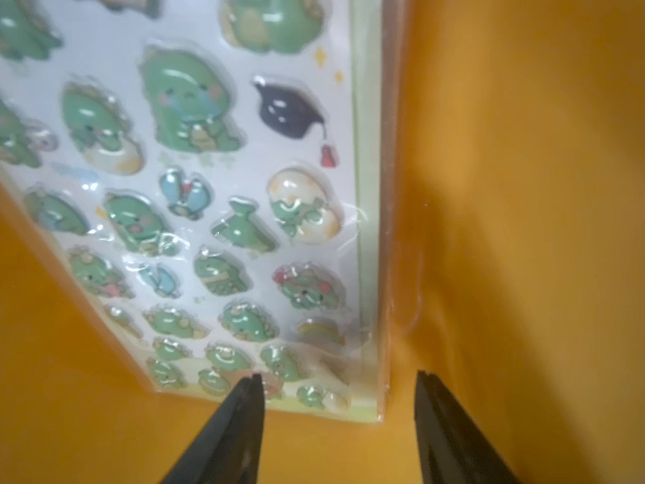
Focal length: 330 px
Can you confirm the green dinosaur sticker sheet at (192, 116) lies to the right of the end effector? No.
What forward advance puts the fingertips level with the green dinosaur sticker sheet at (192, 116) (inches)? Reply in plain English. Depth-wise, along the approach, the green dinosaur sticker sheet at (192, 116) lies in front of the fingers by 0.4 inches.
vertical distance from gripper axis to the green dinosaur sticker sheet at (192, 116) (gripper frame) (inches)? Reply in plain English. To line the gripper up with the green dinosaur sticker sheet at (192, 116) in its own frame, it must move 2.8 inches up.
